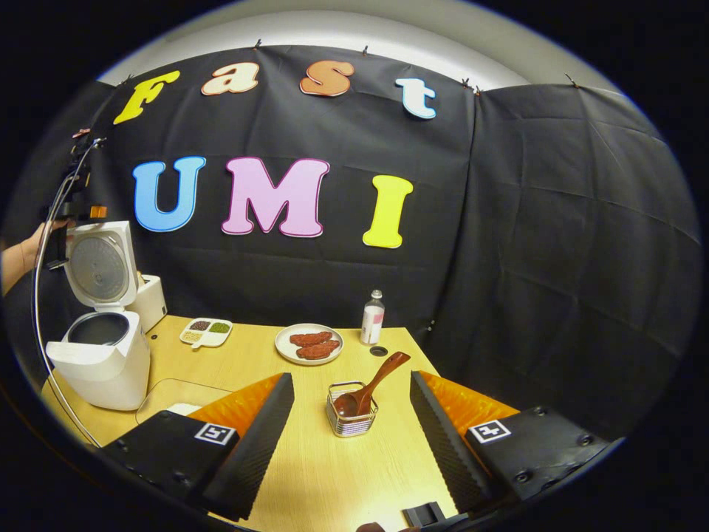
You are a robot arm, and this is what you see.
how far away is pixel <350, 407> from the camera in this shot 33.4 centimeters
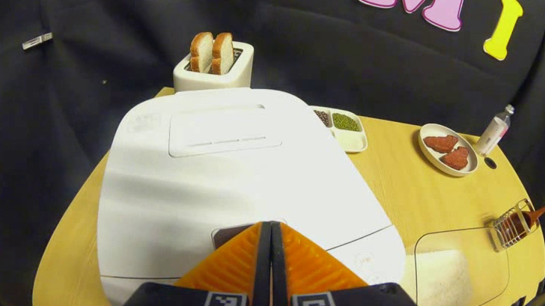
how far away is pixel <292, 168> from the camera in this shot 19.0 centimeters
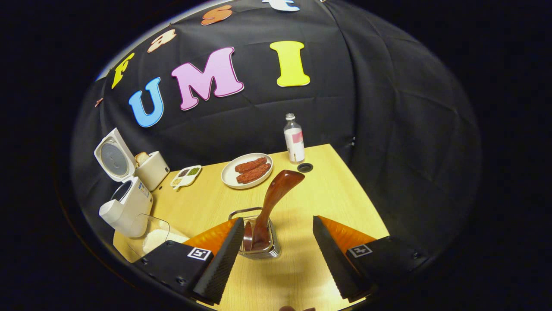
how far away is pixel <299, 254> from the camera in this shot 19.5 centimeters
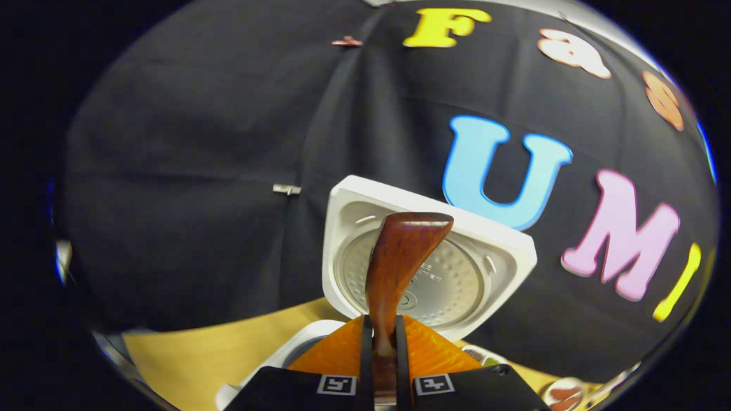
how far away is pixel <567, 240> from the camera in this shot 37.5 centimeters
